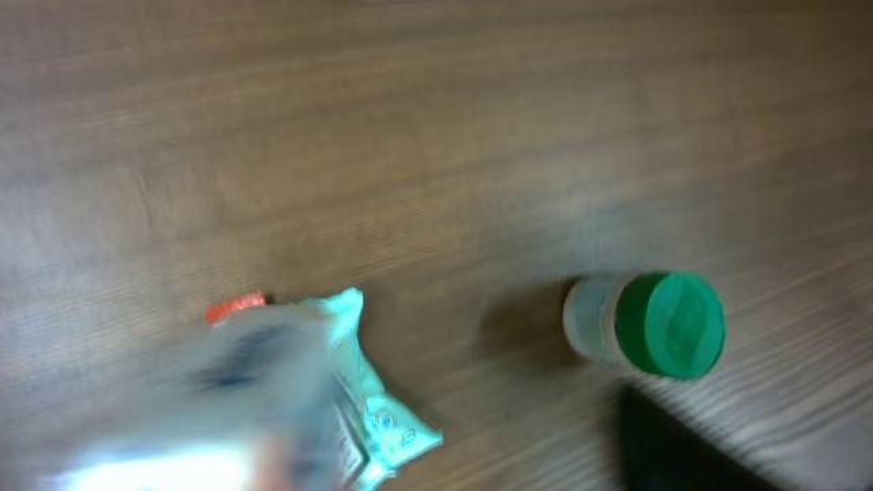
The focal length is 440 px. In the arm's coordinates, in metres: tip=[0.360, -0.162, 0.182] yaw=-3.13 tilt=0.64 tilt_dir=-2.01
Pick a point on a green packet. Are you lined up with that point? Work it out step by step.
Green packet: at (386, 437)
Where the gripper would land if it went straight down: (346, 336)
Offset right in the image ≈ 0.023 m
Offset up in the image ≈ -0.055 m
Image right, in the arm's axes = (cos(yaw), sin(yaw)) = (cos(-3.13), sin(-3.13)) = (-1.000, -0.012)
Image up, in the arm's axes = (-sin(yaw), cos(yaw)) = (0.012, -1.000)
Move = offset right * image right + offset up * image up = 0.023 * (-1.000, -0.012) + (-0.055) * (0.012, -1.000) = (-0.024, 0.055) m
Target = tip + move = (0.360, -0.162) + (-0.024, 0.055) = (0.336, -0.107) m
Distance to move = sqrt((-0.024)^2 + 0.055^2) = 0.060 m
Lined up (within 0.02 m)? 0.060 >= 0.02, so no
